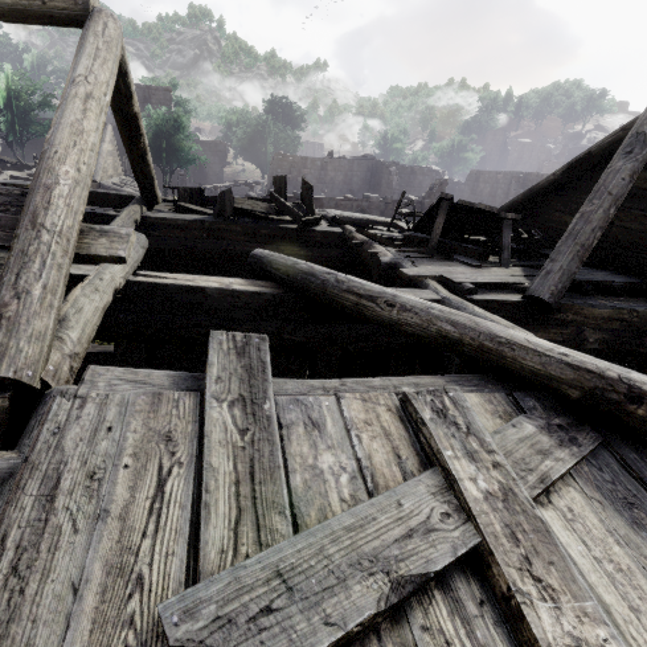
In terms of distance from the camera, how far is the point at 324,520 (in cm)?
241

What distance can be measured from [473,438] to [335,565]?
140 centimetres

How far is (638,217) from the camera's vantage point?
8370mm

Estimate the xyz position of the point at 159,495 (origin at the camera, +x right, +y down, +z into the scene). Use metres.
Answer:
(-0.91, 0.95, 2.28)

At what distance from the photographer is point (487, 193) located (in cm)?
4291

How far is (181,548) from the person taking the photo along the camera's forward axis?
207cm

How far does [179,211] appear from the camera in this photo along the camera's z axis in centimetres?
947

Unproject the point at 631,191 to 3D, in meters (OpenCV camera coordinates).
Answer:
(5.78, -2.51, 8.52)

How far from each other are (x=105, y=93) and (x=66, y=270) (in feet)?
8.13

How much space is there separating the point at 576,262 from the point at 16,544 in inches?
281

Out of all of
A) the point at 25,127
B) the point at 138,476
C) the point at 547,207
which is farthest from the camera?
the point at 25,127

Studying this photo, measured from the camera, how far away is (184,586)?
1975mm

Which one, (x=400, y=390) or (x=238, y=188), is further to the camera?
(x=238, y=188)

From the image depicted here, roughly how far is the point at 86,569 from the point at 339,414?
5.87ft

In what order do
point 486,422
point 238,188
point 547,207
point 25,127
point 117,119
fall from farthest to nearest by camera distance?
point 238,188 > point 25,127 > point 547,207 > point 117,119 > point 486,422

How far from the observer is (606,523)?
2.83m

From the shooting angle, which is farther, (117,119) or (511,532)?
(117,119)

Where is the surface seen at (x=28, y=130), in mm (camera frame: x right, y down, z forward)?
(-24075, -15756, 32343)

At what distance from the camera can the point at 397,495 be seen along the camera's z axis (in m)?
2.56

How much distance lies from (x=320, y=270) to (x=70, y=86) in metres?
3.38

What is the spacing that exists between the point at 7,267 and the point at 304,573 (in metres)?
2.99

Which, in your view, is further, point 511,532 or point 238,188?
point 238,188

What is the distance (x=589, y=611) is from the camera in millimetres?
2226
